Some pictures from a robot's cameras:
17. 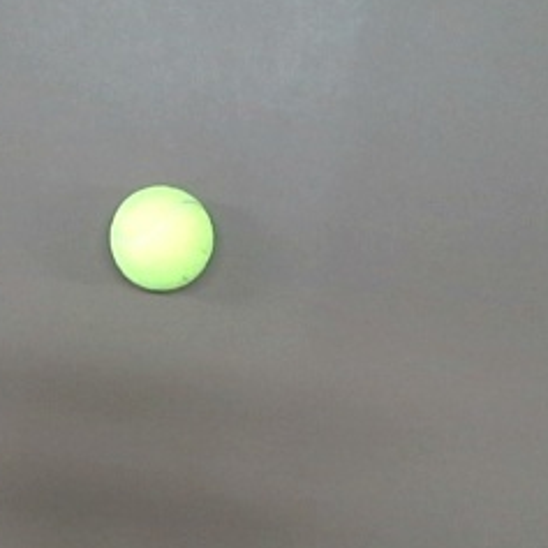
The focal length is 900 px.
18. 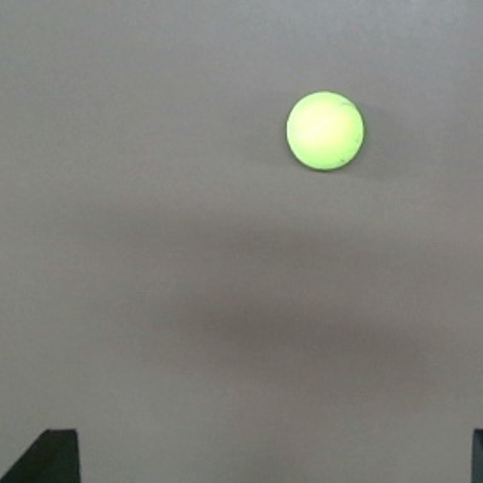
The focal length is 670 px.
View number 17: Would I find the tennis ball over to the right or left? left
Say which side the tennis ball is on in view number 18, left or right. right
